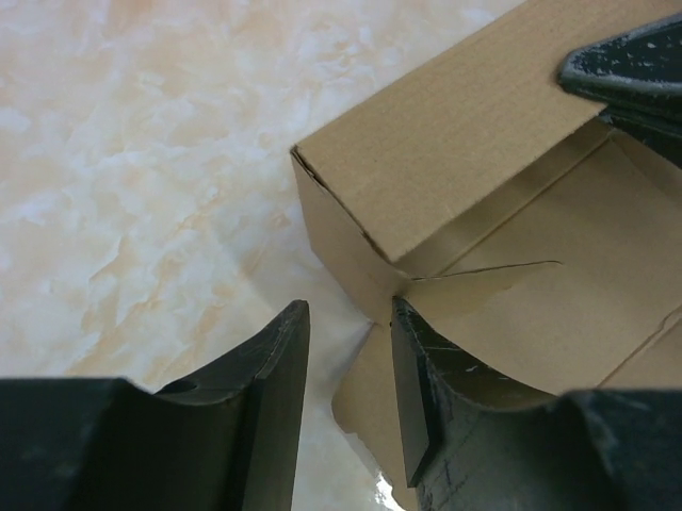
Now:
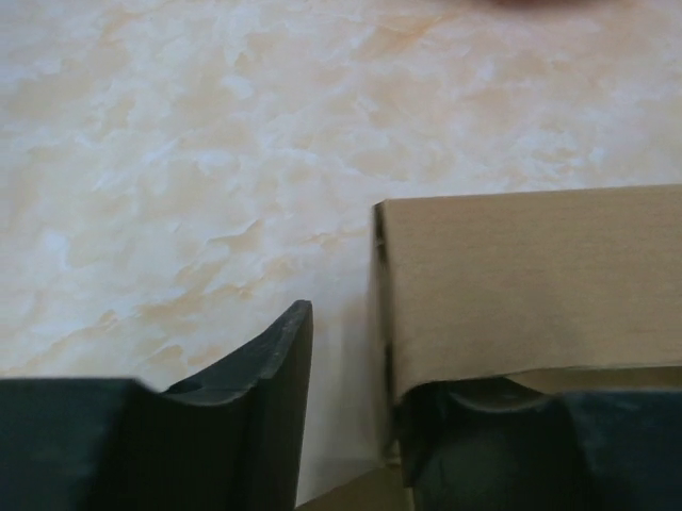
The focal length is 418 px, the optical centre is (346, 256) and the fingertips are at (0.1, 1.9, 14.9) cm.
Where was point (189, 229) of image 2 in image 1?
[63, 281]
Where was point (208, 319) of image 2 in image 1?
[137, 342]
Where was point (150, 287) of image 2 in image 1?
[65, 349]
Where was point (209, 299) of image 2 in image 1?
[126, 326]
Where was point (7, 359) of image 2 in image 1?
out of view
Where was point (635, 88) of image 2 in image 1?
out of view
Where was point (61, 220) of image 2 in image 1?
out of view
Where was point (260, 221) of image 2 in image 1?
[125, 238]
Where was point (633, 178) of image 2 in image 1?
[398, 41]
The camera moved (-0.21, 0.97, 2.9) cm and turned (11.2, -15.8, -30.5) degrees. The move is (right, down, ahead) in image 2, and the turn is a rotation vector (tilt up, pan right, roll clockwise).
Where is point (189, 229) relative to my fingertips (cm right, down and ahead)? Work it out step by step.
In image 1: (63, 281)
Lens distortion: small, but the shift is too small to rely on once the turn is undone
Depth by eye ≈ 20.8 cm
Right of the camera = (x − centre x) × depth / focal length = (189 − 346) × 20.8 / 418 = -7.8 cm
Down from the camera = (y − centre y) × depth / focal length = (229 − 256) × 20.8 / 418 = -1.3 cm
Offset = (right, down, depth) − fingertips = (-7.8, -1.3, 20.8) − (0.1, 1.9, 14.9) = (-7.9, -3.2, 5.9) cm
Between the fingers? no
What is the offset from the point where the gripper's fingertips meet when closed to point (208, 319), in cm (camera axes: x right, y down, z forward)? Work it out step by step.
In image 1: (137, 342)
Lens distortion: small, but the shift is too small to rely on once the turn is undone
Depth by eye ≈ 18.6 cm
Right of the camera = (x − centre x) × depth / focal length = (208 − 346) × 18.6 / 418 = -6.1 cm
Down from the camera = (y − centre y) × depth / focal length = (319 − 256) × 18.6 / 418 = 2.8 cm
Offset = (right, down, depth) − fingertips = (-6.1, 2.8, 18.6) − (0.1, 1.9, 14.9) = (-6.2, 0.9, 3.7) cm
Between the fingers? no
